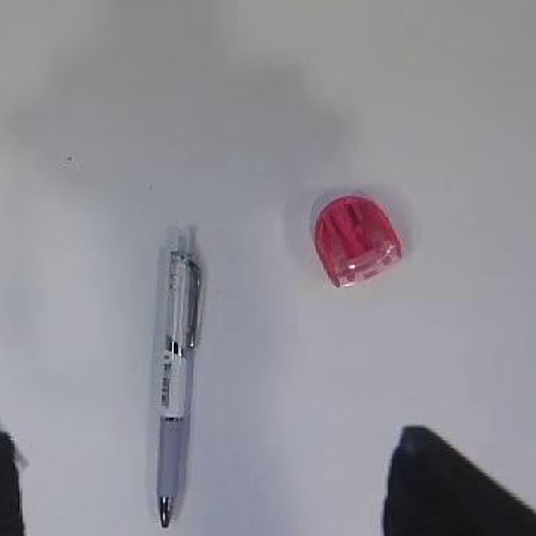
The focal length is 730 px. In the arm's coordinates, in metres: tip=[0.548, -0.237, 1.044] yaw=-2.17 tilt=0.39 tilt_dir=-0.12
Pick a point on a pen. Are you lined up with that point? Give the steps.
Pen: pixel (175, 372)
Going straight down, the gripper lands at: (281, 305)
Gap right in the picture ≈ -0.052 m
Gap up in the picture ≈ -0.033 m
Picture right, in the arm's axes = (cos(yaw), sin(yaw)) = (cos(-2.17), sin(-2.17)) = (-0.564, -0.826)
Picture up, in the arm's axes = (-sin(yaw), cos(yaw)) = (0.826, -0.564)
Move = gap right × picture right + gap up × picture up = -0.052 × (-0.564, -0.826) + (-0.033) × (0.826, -0.564) = (0.002, 0.062) m
New position = tip + move = (0.548, -0.237) + (0.002, 0.062) = (0.550, -0.175) m
Distance to move = √(0.002² + 0.062²) = 0.062 m
Lined up (within 0.02 m)? 0.062 ≥ 0.02, so no
